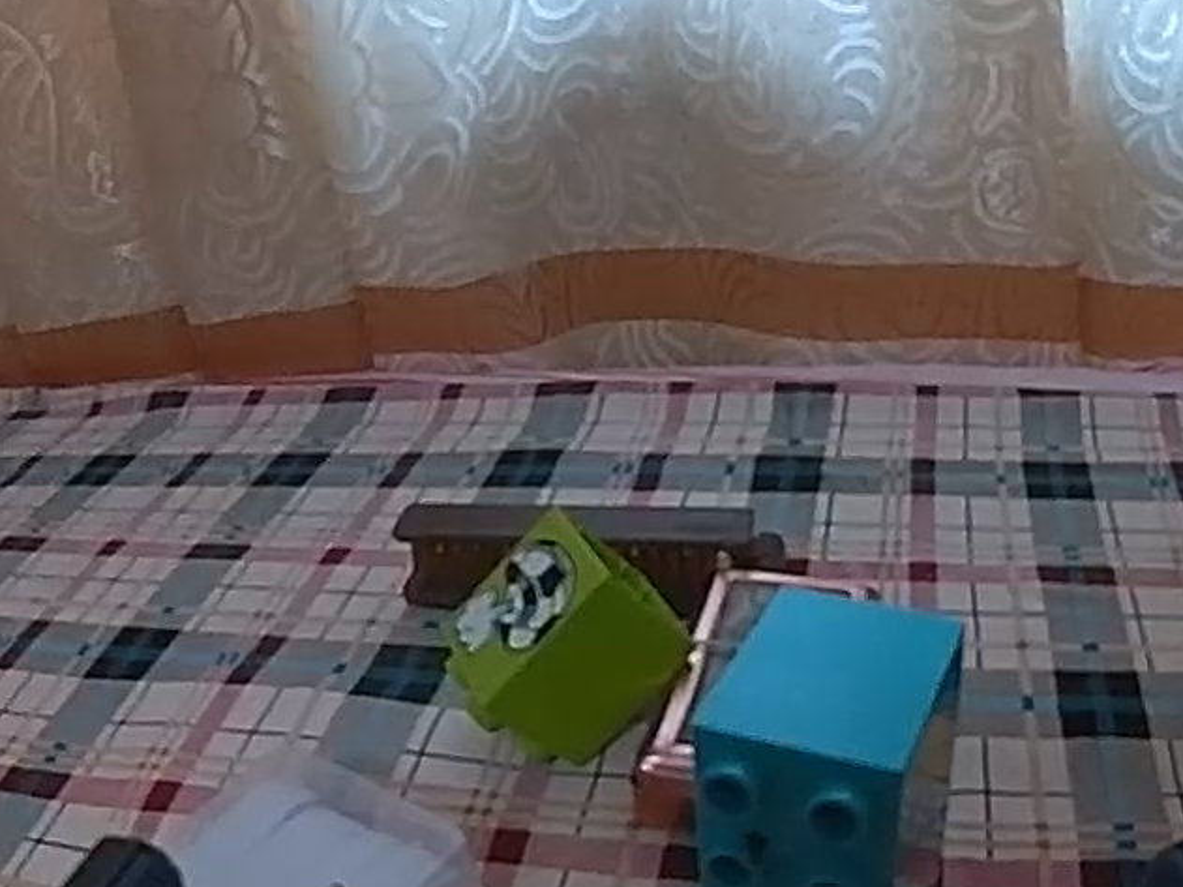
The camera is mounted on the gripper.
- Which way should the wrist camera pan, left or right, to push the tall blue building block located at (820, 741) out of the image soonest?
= left
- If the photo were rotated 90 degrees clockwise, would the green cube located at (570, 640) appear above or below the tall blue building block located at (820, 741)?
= above
